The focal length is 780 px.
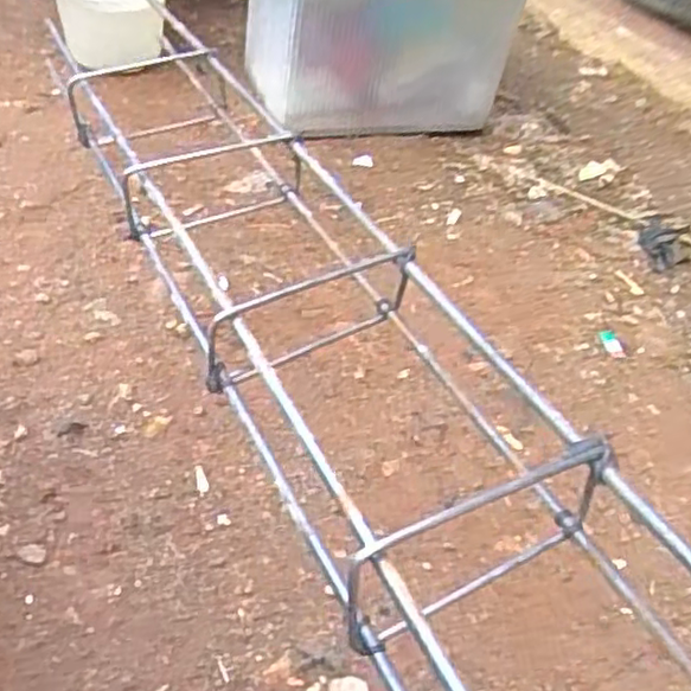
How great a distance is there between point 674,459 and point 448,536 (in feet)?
0.743

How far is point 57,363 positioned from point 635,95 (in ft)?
3.231

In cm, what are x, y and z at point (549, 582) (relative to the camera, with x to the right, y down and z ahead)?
(15.1, 17.6, 59.8)

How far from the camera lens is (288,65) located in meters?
1.001

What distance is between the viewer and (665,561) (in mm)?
619

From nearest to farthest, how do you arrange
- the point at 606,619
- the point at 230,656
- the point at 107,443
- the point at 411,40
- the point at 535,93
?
1. the point at 230,656
2. the point at 606,619
3. the point at 107,443
4. the point at 411,40
5. the point at 535,93

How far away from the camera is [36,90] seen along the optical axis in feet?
3.493

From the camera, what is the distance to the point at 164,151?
976mm

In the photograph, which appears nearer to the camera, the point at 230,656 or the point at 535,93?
the point at 230,656

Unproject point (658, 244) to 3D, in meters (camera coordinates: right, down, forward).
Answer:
(0.366, -0.119, 0.947)

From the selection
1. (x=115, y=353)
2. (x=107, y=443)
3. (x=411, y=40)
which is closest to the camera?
(x=107, y=443)

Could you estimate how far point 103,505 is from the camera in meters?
0.599

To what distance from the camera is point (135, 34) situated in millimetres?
1097

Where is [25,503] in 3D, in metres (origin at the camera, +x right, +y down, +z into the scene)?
(-0.246, 0.121, 0.588)

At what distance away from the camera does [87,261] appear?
32.08 inches

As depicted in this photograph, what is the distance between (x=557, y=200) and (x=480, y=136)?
163 mm

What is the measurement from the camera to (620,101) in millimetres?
1227

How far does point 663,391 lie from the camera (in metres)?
0.762

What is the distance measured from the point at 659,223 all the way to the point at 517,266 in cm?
23.3

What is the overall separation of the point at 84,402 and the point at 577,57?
1070mm

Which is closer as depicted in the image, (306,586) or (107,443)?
(306,586)

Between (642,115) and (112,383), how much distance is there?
911mm
